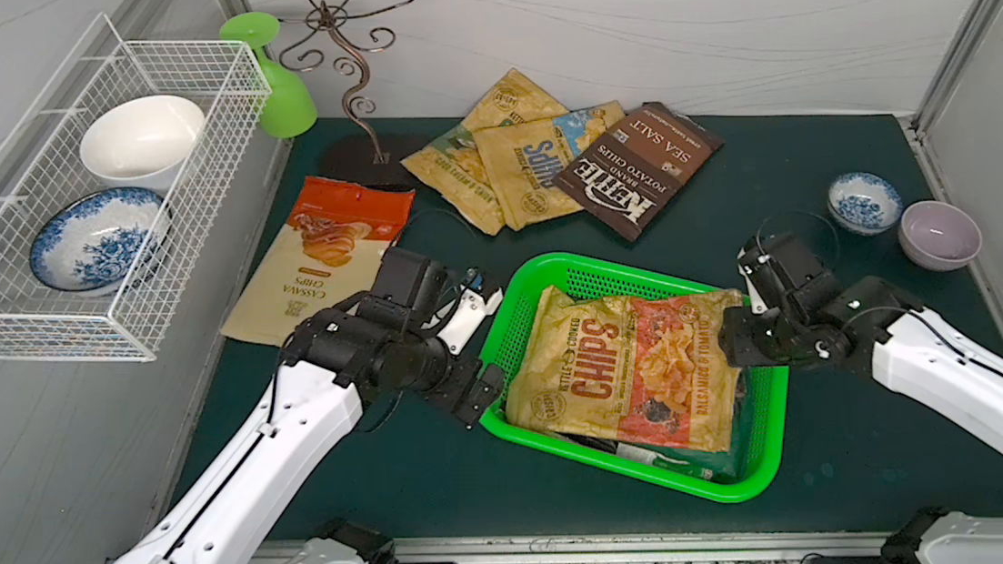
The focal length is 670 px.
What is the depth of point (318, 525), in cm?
66.7
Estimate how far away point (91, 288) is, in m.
0.587
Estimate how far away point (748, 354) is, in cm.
73.9
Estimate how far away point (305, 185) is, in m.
1.128
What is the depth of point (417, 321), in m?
0.628
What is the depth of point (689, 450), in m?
0.804
